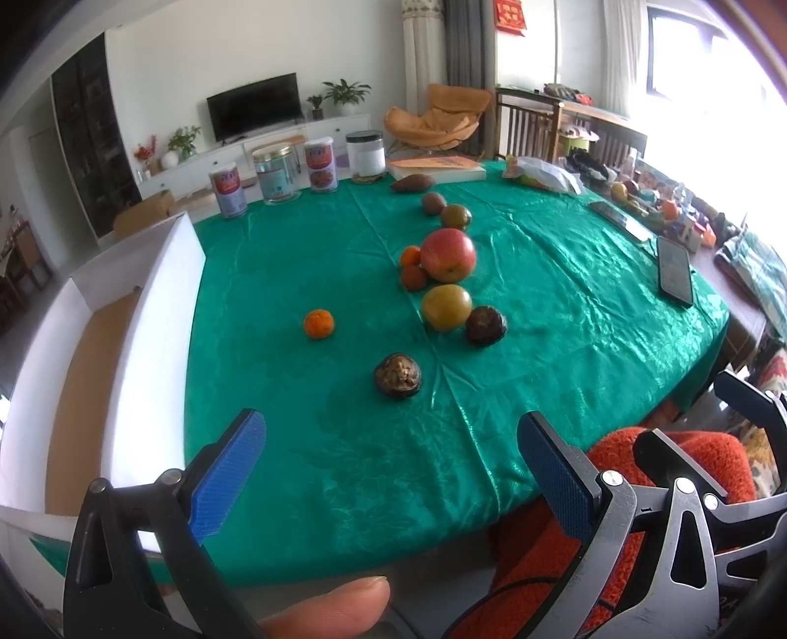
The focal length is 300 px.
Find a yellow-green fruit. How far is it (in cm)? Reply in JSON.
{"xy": [446, 307], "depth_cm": 28.7}
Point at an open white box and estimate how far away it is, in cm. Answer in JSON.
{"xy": [148, 315], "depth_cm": 23.1}
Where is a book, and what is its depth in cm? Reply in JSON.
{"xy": [436, 170], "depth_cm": 59.9}
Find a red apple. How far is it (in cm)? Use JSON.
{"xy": [448, 254], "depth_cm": 32.6}
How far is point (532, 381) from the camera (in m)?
0.264
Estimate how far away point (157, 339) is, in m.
0.240
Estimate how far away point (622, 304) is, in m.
0.325
